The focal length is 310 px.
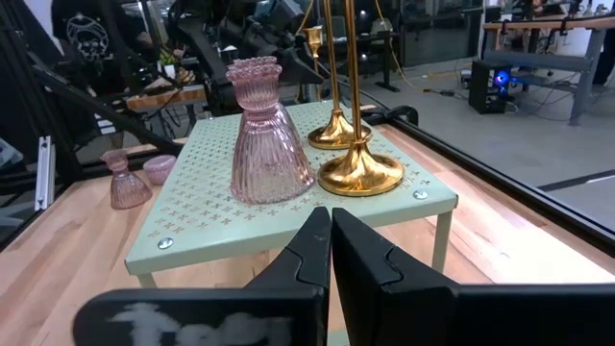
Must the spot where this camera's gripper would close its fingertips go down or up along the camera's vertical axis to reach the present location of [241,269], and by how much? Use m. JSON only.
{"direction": "down", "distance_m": 0.095}

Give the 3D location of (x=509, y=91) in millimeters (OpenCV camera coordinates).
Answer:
(2174, -857, 3310)

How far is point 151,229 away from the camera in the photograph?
0.214 m

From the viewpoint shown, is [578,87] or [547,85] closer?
[578,87]

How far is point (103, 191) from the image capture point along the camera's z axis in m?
0.611

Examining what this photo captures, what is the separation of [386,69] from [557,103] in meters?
2.477

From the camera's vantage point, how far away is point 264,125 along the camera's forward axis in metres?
0.227

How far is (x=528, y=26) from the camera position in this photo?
291.2cm

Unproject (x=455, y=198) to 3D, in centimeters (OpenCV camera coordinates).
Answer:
(10.0, 1.8, 20.9)

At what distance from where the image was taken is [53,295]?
36.1 centimetres

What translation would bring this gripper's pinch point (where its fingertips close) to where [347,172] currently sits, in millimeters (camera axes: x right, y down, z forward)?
(20, -18, 122)

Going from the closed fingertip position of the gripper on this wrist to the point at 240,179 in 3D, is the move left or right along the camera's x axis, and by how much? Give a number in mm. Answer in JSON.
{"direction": "left", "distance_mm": 59}

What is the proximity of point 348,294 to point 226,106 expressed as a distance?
0.623 m

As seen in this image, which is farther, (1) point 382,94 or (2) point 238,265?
(1) point 382,94

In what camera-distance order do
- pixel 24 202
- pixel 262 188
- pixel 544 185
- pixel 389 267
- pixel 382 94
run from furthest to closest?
1. pixel 382 94
2. pixel 544 185
3. pixel 24 202
4. pixel 262 188
5. pixel 389 267

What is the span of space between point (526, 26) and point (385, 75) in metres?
2.215

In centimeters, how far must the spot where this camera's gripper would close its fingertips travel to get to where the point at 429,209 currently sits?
12.2

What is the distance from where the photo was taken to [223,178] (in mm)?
274

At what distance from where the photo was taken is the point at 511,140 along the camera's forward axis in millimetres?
2601

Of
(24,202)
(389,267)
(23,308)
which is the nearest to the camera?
(389,267)

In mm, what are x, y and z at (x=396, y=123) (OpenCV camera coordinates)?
(211, -114, 734)

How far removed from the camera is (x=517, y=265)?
318mm

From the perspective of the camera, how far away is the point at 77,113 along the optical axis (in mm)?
696

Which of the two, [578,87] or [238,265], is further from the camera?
[578,87]

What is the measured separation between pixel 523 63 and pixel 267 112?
12.179 ft

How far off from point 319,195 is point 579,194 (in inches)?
88.89

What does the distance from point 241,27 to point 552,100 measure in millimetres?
3845
